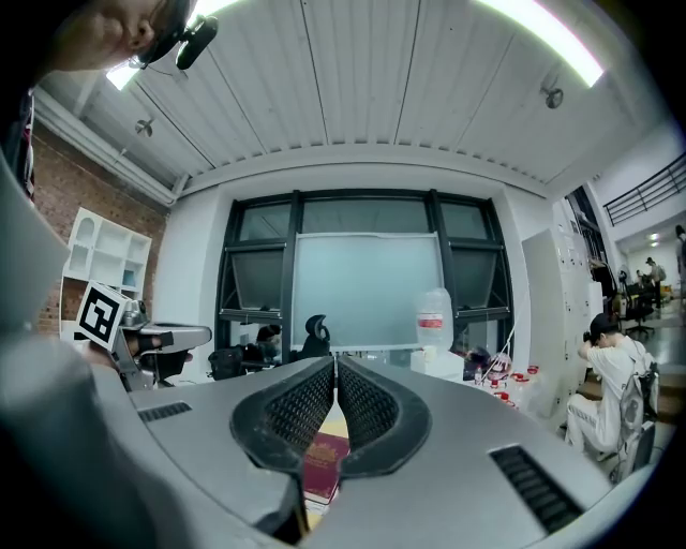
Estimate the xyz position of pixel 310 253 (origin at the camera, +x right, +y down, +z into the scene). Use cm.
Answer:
(-31.9, -23.8, 170.4)

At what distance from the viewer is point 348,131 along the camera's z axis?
50.72 inches

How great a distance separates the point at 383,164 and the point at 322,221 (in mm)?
918

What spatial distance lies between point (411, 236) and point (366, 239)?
50.3cm

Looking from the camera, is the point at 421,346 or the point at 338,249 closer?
the point at 421,346

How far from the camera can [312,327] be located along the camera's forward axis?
43.68 inches

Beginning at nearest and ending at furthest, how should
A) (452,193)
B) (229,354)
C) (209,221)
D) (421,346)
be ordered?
(421,346)
(229,354)
(209,221)
(452,193)

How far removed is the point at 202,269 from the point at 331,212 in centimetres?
157.8

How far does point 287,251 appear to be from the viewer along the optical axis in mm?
1638

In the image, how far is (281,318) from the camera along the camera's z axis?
1528mm

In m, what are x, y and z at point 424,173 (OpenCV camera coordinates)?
(0.901, -1.094, 1.450)

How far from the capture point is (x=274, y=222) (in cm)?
189.5

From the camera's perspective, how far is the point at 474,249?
1536 mm

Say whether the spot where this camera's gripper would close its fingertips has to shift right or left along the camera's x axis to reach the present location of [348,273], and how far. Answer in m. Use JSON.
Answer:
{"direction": "right", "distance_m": 0.094}

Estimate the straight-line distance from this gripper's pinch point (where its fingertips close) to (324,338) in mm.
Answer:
1061

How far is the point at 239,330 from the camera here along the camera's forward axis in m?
1.870

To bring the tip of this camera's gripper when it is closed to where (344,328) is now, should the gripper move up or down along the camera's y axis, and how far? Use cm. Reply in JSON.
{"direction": "down", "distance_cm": 46.4}

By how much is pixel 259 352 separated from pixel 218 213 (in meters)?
1.689

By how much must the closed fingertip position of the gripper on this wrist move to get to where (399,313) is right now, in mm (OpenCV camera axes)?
(592, 322, 1433)

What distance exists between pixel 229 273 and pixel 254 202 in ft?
3.190

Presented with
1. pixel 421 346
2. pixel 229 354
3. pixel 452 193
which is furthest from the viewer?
pixel 452 193

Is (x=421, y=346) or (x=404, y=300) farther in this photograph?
(x=404, y=300)

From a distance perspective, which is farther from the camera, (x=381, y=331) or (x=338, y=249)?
(x=338, y=249)

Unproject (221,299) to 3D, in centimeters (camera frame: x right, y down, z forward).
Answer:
(-137.7, 27.6, 163.5)

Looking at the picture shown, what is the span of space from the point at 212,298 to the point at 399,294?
2022 mm

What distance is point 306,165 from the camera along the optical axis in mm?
1493

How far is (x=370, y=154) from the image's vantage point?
4.709ft
